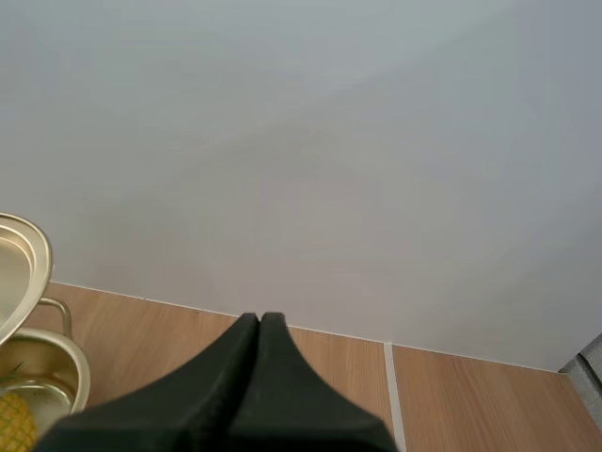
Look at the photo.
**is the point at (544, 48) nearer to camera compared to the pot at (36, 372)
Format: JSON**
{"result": true}

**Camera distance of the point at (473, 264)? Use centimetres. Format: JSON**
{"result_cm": 41.8}

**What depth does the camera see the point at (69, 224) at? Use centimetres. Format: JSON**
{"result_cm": 44.1}

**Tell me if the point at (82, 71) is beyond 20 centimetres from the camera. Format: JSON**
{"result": true}

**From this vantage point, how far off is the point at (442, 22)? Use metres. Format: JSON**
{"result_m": 0.273}

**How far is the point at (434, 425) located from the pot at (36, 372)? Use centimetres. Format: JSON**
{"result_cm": 44.2}

